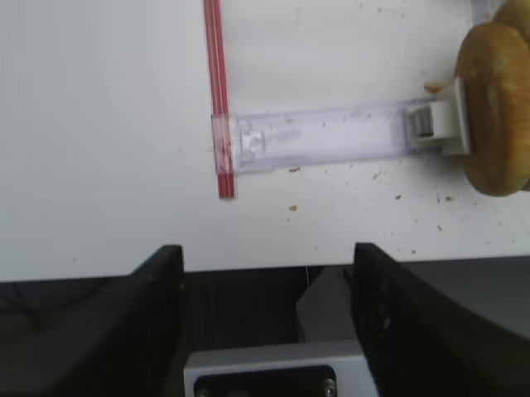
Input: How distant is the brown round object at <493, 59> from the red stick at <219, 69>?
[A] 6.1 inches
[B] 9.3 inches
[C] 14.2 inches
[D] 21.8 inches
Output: A
